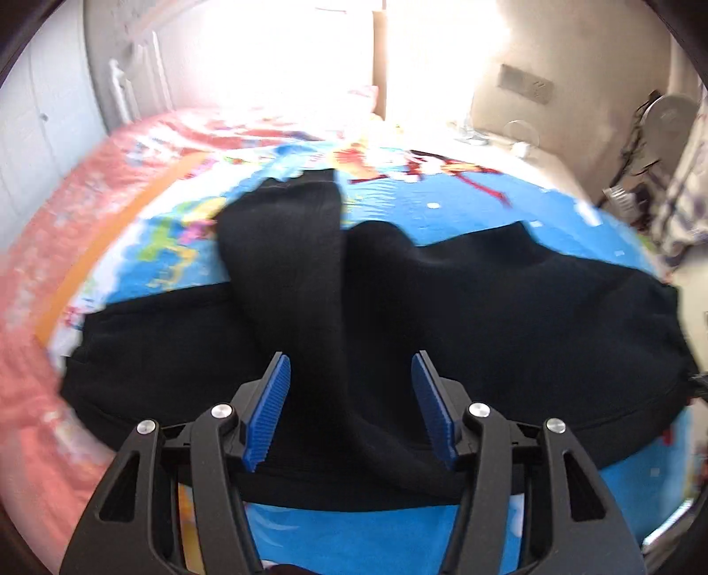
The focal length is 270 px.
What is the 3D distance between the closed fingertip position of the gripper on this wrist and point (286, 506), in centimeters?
11.8

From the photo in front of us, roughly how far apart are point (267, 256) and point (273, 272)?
2.3 centimetres

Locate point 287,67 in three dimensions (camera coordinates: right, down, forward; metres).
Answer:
(-0.214, -0.731, 0.654)

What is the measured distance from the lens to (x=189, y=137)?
648 mm

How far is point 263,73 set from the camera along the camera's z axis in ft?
2.22

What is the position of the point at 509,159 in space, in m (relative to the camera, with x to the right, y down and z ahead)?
(0.393, -0.331, 0.545)

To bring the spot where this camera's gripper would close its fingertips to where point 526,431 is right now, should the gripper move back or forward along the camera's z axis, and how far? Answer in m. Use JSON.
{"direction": "back", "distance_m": 0.064}

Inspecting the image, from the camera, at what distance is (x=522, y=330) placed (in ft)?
0.69

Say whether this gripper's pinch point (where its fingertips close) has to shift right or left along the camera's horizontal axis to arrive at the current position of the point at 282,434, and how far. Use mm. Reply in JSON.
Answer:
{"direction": "left", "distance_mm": 46}

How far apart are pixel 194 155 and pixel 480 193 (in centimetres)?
68.4

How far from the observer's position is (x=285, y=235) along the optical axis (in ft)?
0.86

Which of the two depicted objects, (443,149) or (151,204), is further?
(443,149)

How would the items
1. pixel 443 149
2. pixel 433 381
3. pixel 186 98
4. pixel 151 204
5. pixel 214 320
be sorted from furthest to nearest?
pixel 186 98, pixel 443 149, pixel 151 204, pixel 214 320, pixel 433 381

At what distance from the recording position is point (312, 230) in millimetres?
258

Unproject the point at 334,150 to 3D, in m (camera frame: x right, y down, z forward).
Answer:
(-0.035, -0.271, 0.477)

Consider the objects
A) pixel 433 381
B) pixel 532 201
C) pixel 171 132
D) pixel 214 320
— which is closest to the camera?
pixel 433 381

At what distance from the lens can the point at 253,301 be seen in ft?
0.72

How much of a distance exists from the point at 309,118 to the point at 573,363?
68.3cm

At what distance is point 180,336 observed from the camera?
0.755 ft

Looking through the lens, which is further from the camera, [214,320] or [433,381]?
[214,320]

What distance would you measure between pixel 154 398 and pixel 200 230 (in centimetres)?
26.5

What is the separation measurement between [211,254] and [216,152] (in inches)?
16.39

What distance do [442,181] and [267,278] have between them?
1.050 ft

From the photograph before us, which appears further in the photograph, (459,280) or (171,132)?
(171,132)

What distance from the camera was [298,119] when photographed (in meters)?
0.56

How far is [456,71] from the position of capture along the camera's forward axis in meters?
0.57

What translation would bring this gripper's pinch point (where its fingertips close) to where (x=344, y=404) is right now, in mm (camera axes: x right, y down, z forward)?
(-5, 38, 34)
